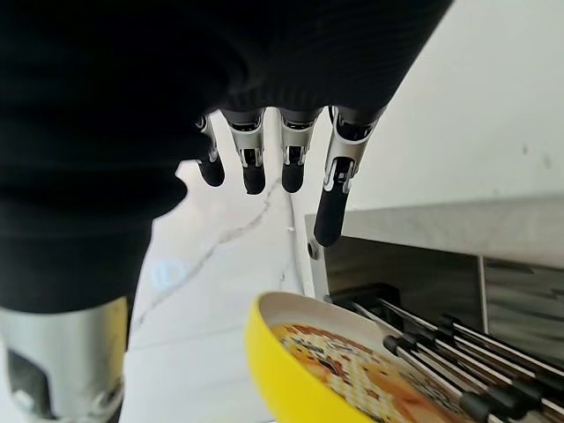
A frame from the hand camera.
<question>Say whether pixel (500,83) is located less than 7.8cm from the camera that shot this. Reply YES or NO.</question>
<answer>NO</answer>
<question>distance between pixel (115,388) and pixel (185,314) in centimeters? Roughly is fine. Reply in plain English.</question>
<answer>The distance of pixel (115,388) from pixel (185,314) is about 41cm.</answer>
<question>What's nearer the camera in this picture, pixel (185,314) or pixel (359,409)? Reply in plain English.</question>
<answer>In this photo, of pixel (185,314) and pixel (359,409), the one closer to the camera is pixel (359,409).</answer>
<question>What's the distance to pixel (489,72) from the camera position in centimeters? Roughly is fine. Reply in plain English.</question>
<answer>The scene depth at pixel (489,72) is 12cm.</answer>
